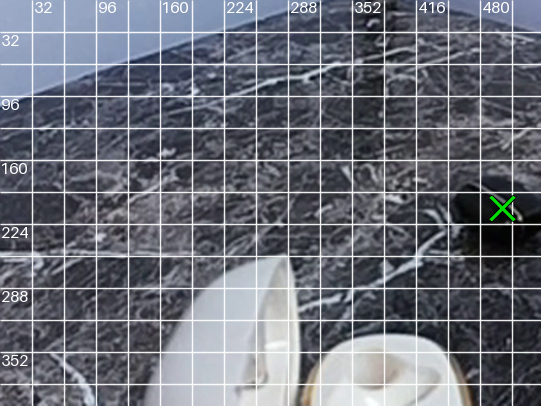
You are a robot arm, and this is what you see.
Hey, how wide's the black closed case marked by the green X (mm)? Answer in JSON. {"estimate_mm": 55}
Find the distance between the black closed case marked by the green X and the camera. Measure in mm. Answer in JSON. {"estimate_mm": 432}
